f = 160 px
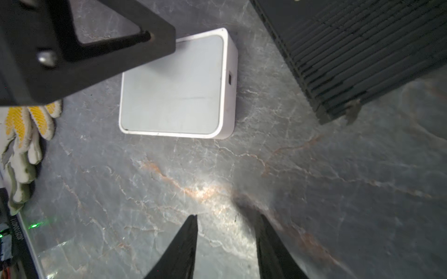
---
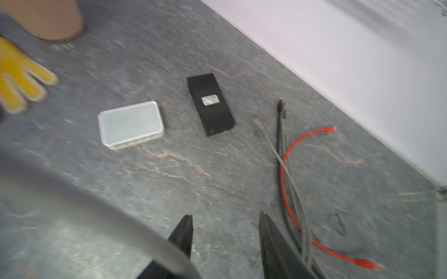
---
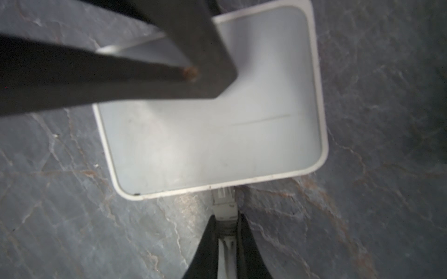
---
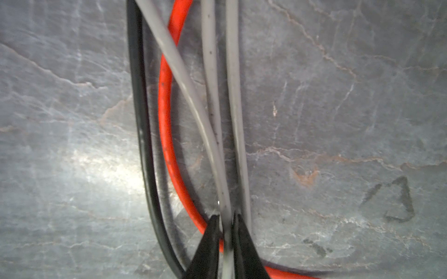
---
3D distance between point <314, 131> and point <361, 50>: 0.047 m
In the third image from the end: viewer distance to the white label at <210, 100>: 0.360 m
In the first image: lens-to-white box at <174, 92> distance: 0.117 m
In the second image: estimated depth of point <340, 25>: 0.388 m
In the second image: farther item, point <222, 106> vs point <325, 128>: point <325, 128>
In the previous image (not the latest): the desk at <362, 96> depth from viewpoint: 0.086 m
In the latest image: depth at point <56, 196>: 0.093 m
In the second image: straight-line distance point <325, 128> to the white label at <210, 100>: 0.309 m
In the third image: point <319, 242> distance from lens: 0.094 m
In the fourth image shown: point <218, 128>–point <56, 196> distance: 0.104 m
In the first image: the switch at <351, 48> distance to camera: 0.072 m
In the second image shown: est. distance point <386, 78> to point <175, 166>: 0.545 m
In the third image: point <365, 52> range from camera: 0.084 m
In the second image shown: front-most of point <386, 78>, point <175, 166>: point <175, 166>
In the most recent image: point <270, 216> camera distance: 0.109 m
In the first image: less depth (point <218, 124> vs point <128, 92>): point <218, 124>
